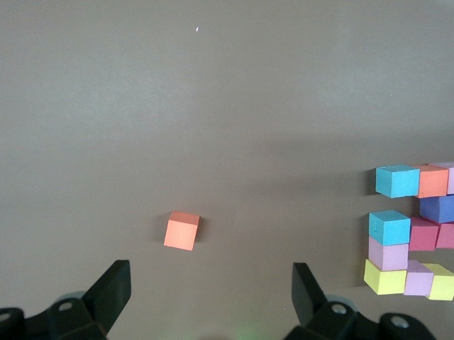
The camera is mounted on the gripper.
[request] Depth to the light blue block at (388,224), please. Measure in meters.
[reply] 0.603 m
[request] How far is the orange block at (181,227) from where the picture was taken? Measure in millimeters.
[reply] 583 mm
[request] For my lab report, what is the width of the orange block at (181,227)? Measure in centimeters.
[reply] 6.0 cm
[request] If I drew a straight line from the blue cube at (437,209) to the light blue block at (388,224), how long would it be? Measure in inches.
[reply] 4.7 in
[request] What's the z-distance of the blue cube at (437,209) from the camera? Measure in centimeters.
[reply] 60.8 cm
